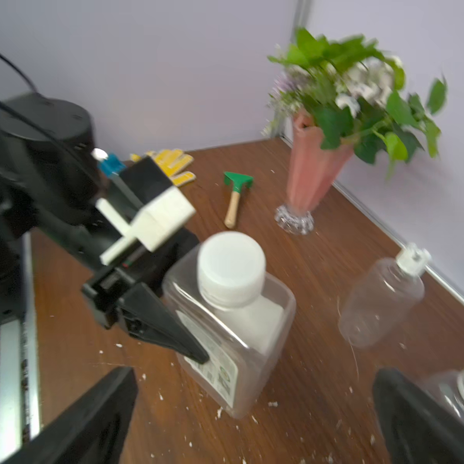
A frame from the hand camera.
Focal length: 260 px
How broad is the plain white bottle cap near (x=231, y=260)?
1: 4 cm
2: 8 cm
1
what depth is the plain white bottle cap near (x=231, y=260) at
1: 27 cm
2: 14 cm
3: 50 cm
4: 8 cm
2
